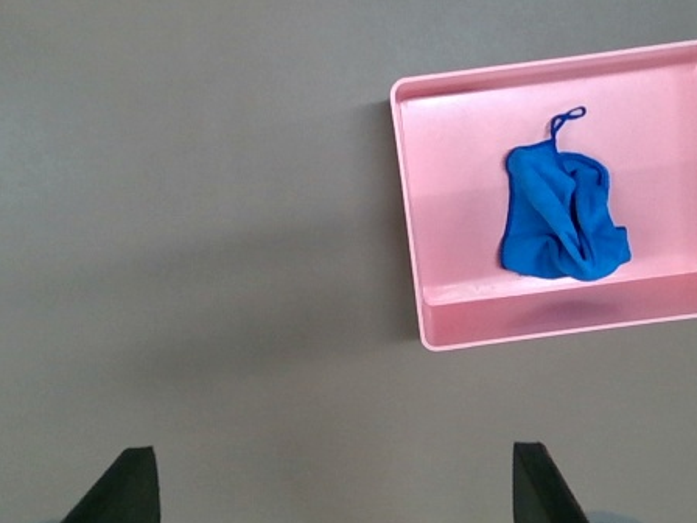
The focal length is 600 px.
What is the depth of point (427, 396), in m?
0.656
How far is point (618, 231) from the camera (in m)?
0.591
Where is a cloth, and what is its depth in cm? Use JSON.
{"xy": [563, 234], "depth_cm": 54.4}
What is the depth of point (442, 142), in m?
0.605
